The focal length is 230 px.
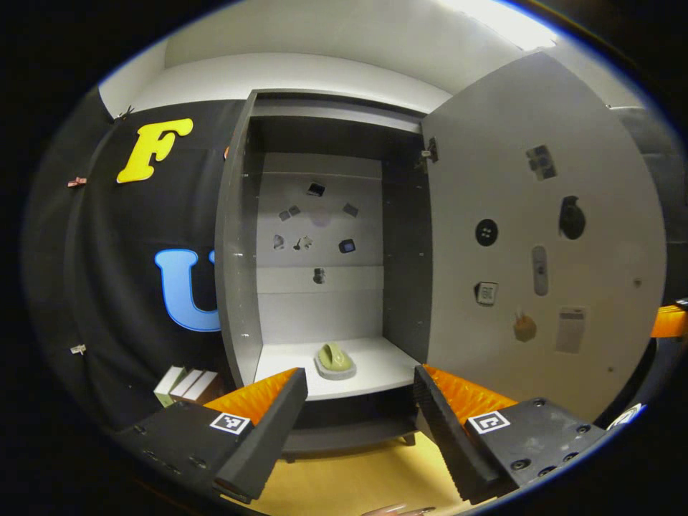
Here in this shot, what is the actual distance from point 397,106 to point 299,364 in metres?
0.693

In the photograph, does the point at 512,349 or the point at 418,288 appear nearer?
the point at 512,349

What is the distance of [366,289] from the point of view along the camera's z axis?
0.661 meters

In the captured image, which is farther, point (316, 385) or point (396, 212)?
point (396, 212)

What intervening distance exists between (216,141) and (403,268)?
0.874 meters

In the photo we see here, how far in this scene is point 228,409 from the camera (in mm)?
79

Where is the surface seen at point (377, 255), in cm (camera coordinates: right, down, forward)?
(9.8, -0.8, 67.0)

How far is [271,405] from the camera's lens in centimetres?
9.2

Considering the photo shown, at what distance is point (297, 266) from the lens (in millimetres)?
621

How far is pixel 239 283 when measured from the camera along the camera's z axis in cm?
38.3

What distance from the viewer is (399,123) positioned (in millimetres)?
406

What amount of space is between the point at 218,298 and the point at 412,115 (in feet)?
1.832

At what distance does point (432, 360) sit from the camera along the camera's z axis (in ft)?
1.227

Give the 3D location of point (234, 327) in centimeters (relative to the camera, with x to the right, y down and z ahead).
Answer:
(-17.6, 12.5, 32.1)

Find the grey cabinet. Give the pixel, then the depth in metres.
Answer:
(239,236), 0.395 metres

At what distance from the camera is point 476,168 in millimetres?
271

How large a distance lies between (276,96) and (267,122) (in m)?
0.069

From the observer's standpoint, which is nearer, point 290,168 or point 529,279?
point 529,279
